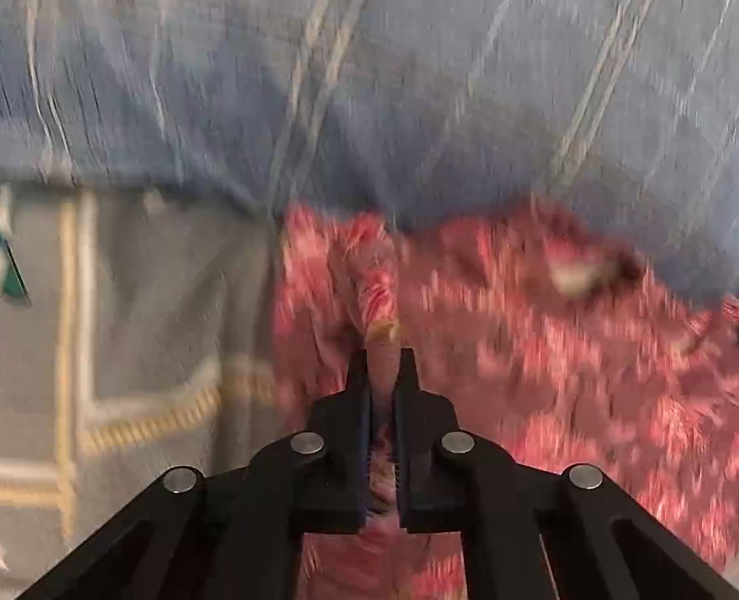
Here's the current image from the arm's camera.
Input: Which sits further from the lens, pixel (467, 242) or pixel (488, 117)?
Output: pixel (467, 242)
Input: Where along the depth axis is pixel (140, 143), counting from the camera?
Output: approx. 7 in
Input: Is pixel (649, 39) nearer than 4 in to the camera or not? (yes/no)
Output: no
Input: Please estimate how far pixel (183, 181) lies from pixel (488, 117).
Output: approx. 7 in
